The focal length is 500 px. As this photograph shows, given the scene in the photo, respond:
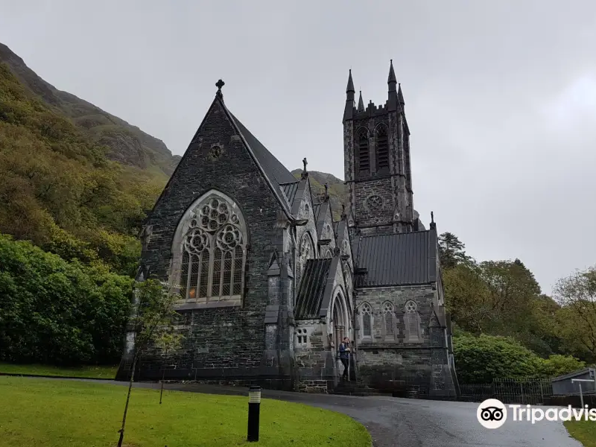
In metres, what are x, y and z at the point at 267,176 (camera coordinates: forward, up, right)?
(24.92, 2.31, -1.53)

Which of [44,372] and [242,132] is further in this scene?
[242,132]

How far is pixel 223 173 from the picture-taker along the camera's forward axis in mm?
25638

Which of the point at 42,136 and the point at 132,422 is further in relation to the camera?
the point at 42,136

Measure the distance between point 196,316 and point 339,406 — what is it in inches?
386

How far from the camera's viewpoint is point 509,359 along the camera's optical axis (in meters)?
34.0

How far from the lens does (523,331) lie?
53998 mm

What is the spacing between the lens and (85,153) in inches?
2708

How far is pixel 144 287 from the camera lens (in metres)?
11.9

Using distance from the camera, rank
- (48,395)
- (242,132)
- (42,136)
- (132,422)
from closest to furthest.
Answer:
1. (132,422)
2. (48,395)
3. (242,132)
4. (42,136)

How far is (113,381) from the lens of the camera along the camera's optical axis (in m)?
21.4

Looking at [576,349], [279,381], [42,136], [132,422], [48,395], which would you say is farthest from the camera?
[42,136]

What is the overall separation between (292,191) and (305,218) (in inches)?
70.9

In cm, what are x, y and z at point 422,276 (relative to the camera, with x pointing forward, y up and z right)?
(3208, -342, 796)

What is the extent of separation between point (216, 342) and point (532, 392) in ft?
60.4

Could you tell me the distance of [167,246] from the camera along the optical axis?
25.7m

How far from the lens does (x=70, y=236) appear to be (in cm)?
4032

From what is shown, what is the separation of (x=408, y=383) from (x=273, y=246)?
12.9m

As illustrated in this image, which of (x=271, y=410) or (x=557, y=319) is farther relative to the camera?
(x=557, y=319)

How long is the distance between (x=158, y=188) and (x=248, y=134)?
50693 millimetres

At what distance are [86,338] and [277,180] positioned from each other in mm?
13615

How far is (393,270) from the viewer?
3358 cm

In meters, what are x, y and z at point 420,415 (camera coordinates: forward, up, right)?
(14.69, -5.64, 3.60)
